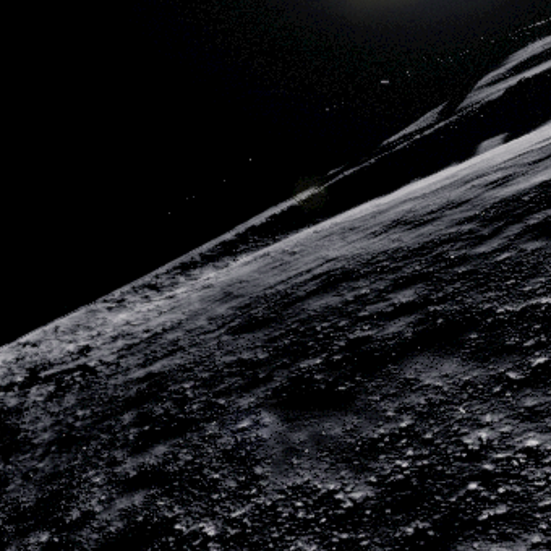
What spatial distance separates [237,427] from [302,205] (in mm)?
23686

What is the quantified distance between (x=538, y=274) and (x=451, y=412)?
2.43 metres

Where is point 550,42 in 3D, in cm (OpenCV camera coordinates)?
(3089, -2599, 5902)

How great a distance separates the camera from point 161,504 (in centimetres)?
568

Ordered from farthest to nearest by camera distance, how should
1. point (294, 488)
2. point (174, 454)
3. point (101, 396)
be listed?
point (101, 396)
point (174, 454)
point (294, 488)

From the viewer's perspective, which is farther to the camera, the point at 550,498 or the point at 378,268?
the point at 378,268

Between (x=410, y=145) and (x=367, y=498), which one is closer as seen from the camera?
(x=367, y=498)

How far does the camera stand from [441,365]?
209 inches

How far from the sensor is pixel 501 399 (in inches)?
171

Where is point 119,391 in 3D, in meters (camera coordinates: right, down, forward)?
(-3.23, 2.42, 10.66)

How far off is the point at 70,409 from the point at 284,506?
8203 millimetres

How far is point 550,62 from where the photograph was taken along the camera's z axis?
45.8m

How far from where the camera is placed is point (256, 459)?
18.2ft

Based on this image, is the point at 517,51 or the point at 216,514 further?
the point at 517,51

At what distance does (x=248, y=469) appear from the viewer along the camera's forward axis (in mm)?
5445

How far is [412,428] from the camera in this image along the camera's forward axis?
463cm

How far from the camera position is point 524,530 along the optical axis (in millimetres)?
3109

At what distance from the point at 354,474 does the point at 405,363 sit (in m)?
1.64

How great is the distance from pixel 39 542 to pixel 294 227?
812 inches

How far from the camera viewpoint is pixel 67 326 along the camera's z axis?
84.7 ft

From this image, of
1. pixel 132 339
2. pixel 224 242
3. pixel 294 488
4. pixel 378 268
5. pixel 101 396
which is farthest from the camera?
pixel 224 242

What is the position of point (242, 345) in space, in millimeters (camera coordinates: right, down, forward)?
(-601, 1289, 9255)

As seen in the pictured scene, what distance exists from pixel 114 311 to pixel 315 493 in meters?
21.3
